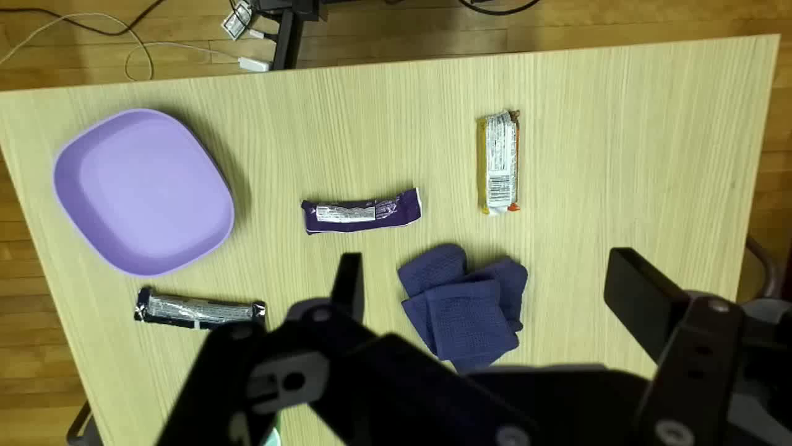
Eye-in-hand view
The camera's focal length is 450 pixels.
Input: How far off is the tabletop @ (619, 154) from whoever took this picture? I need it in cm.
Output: 55.3 cm
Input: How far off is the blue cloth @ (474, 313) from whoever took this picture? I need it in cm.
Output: 53.5 cm
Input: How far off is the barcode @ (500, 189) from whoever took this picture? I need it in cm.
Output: 53.8 cm
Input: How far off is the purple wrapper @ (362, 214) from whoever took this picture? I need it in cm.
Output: 53.7 cm
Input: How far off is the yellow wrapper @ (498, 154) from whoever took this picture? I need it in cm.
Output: 52.4 cm
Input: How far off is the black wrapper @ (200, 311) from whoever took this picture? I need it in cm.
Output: 58.0 cm
